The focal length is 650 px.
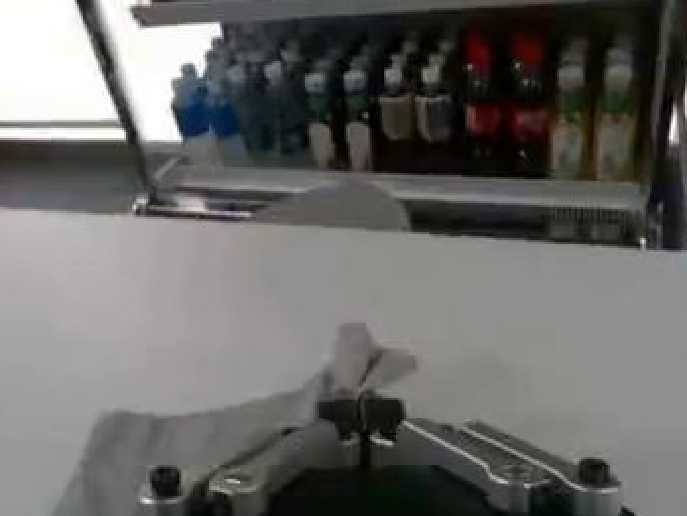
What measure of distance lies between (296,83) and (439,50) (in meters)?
0.26

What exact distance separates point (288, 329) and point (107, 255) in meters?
0.15

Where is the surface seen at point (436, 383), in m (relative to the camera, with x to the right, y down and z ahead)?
(0.038, 0.052, 0.268)

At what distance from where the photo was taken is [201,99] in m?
1.27

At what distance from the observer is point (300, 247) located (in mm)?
366

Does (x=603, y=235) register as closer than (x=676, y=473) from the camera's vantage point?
No

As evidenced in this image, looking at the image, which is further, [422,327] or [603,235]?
[603,235]

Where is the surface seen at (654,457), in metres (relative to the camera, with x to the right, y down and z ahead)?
(0.109, 0.070, 0.225)

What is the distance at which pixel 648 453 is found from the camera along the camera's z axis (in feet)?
0.74

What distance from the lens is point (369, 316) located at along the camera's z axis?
0.31m

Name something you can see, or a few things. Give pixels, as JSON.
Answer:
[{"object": "shirt", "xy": [180, 457]}]

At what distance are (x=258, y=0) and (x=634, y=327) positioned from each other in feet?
3.18

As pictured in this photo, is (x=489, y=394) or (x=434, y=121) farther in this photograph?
(x=434, y=121)

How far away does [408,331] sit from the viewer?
0.971 feet

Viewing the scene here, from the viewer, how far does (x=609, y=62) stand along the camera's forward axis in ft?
3.39

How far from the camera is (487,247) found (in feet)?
1.11

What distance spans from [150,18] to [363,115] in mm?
434

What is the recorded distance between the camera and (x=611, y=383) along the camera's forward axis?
9.96 inches
